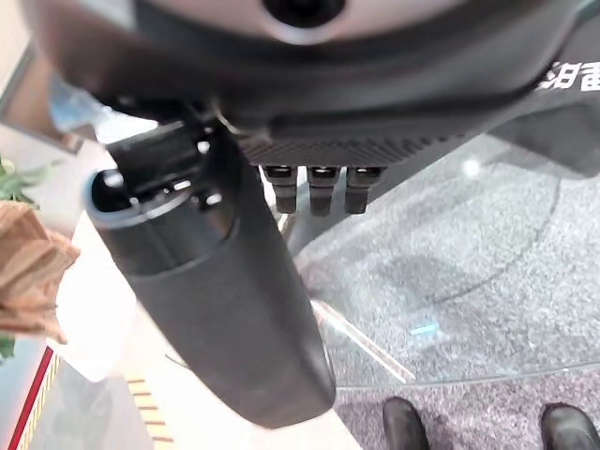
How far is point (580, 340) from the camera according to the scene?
470 mm

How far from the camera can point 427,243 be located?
65.2cm

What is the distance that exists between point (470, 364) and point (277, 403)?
0.575 metres

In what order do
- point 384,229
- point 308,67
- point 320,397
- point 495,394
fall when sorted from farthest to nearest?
point 384,229, point 495,394, point 320,397, point 308,67

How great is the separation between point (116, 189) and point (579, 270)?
2.287ft

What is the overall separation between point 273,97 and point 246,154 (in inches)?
1.16

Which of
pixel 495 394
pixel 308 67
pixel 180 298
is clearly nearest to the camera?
pixel 308 67

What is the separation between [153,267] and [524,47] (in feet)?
0.264

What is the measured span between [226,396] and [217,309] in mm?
47

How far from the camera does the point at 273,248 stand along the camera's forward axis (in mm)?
82

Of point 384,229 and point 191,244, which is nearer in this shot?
point 191,244

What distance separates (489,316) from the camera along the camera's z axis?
1.789ft

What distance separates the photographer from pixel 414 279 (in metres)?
0.640

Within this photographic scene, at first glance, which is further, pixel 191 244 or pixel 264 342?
pixel 264 342

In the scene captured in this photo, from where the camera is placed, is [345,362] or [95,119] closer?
[95,119]

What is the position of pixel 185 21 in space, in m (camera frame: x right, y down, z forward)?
(-0.015, -0.029, 0.039)

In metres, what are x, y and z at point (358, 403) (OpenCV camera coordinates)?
(0.132, 0.372, 0.618)

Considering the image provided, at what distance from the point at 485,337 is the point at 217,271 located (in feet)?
2.074

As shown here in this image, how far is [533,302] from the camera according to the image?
518mm

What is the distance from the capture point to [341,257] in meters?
0.768

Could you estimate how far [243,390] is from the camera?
0.325 ft

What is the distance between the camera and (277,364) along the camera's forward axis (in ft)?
0.311

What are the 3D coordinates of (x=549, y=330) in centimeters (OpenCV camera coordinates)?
(44.2, 17.3, 49.6)
